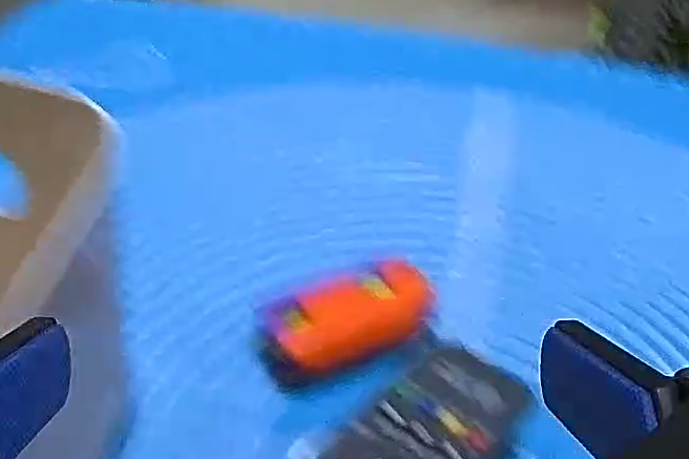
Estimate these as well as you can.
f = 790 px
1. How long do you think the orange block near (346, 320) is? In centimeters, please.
7.4 cm.
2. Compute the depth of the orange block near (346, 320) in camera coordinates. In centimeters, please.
30.2 cm.
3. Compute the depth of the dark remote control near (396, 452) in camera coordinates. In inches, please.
9.9 in.
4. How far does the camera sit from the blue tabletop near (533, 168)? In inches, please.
16.6 in.
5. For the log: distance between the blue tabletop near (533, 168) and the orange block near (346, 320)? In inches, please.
6.7 in.
